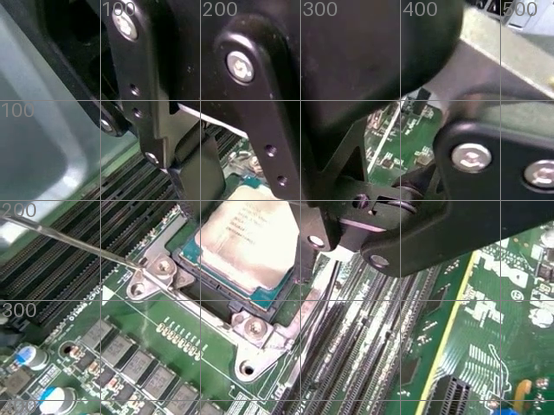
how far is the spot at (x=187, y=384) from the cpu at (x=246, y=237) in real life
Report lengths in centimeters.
6.1

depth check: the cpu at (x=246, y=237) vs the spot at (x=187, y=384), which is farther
cpu at (x=246, y=237)

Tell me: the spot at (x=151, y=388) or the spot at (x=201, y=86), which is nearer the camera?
spot at (x=201, y=86)

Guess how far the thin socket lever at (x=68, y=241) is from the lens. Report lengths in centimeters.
10.6

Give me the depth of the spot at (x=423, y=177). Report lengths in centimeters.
9.6

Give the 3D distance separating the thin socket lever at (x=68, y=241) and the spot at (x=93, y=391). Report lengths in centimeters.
5.8

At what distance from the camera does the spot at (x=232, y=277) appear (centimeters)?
14.1

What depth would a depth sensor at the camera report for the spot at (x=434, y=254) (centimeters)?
8.8

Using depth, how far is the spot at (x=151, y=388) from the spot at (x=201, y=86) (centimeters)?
10.2

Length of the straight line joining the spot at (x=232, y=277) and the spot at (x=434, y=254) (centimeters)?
8.1

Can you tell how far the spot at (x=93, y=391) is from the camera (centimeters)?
12.2

